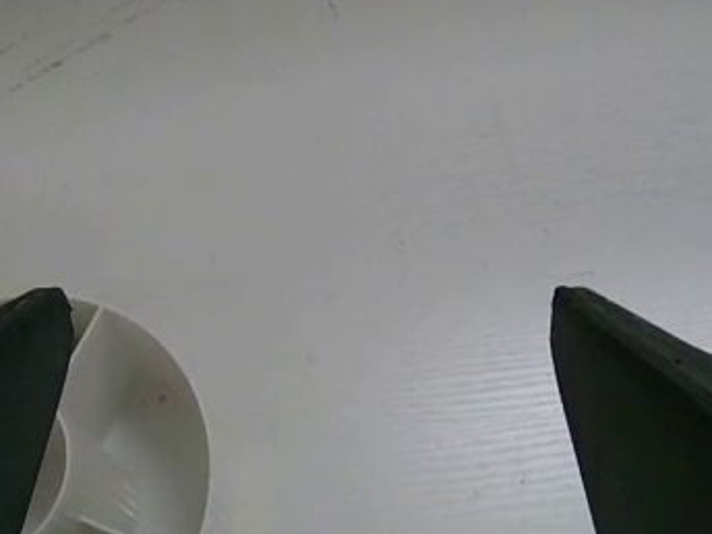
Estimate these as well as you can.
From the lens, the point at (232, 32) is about 20 inches away.
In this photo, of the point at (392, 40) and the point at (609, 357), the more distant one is the point at (392, 40).
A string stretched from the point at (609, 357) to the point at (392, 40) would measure 16 inches.
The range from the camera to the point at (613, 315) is 5 inches.
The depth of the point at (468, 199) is 18 inches.
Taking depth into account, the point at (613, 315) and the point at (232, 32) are 17 inches apart.
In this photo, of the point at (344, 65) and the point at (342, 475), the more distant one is the point at (344, 65).
